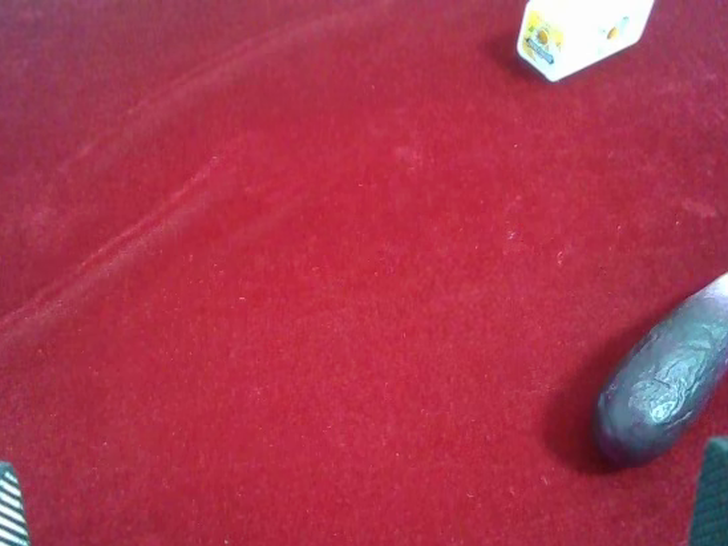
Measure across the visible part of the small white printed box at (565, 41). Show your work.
Actual size ~ 8.7 cm
Edges: (517, 41), (638, 41)
Size in the image = 638 - 517 = 121 px
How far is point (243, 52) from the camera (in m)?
0.555
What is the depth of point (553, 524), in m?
0.372
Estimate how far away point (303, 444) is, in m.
0.391
